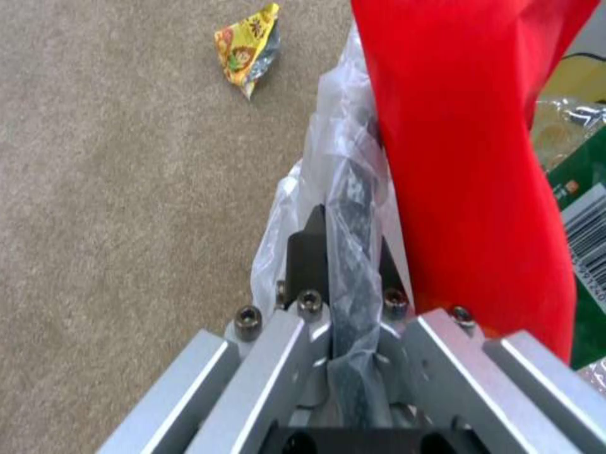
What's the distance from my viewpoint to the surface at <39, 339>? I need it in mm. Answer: about 303 mm
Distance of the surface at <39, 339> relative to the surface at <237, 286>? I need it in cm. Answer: about 19.7 cm
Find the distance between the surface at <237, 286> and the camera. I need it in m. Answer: about 0.340 m
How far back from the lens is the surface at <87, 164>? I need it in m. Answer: about 0.359 m
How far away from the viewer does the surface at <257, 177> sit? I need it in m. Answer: about 0.380 m
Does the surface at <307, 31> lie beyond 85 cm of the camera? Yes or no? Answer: no
